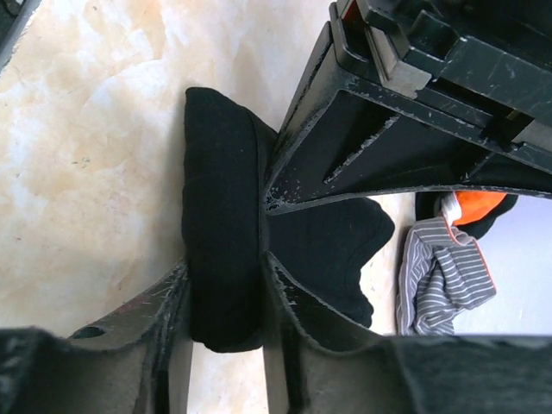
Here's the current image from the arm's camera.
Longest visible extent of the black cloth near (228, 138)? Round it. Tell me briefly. It's about 10 cm long.
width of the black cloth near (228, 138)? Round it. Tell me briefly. My estimate is 3 cm.
